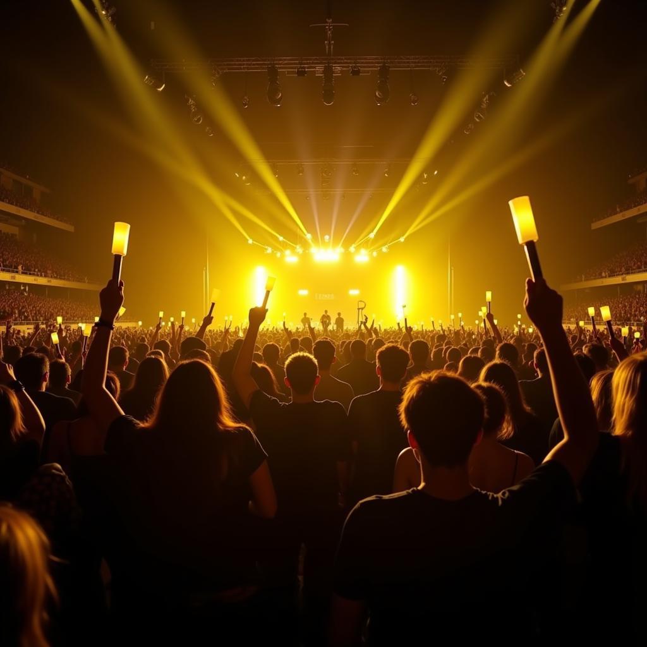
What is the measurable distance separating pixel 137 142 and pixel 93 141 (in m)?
4.77

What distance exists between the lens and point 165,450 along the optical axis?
2432mm

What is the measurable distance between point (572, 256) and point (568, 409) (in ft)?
128

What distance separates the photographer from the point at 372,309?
4344 cm

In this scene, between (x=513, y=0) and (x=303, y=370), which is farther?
(x=513, y=0)

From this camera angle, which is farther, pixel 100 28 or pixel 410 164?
pixel 410 164

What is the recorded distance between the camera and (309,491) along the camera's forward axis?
381cm

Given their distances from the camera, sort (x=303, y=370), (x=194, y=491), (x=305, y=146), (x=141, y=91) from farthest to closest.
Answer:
(x=305, y=146)
(x=141, y=91)
(x=303, y=370)
(x=194, y=491)

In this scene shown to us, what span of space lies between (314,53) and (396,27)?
8.31 feet

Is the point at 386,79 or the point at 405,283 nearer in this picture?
the point at 386,79

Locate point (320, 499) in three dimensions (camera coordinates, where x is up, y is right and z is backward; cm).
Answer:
(-120, -2, -385)

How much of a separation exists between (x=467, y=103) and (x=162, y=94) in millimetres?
10794

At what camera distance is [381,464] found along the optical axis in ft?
14.0

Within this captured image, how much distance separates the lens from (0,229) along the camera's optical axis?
38.8 metres

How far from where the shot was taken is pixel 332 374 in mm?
8938

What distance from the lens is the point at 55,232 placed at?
43219mm

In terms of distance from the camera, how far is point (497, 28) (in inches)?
604

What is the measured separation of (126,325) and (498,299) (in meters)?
23.6

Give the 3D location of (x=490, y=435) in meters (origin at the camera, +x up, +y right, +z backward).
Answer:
(-0.63, 0.94, -3.18)

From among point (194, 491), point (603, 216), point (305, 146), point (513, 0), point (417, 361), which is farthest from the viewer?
point (603, 216)

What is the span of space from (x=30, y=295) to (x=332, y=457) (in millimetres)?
39021

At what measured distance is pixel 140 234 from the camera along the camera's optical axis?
36719 millimetres

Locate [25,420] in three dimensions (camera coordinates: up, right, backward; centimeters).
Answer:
(-61, -188, -356)
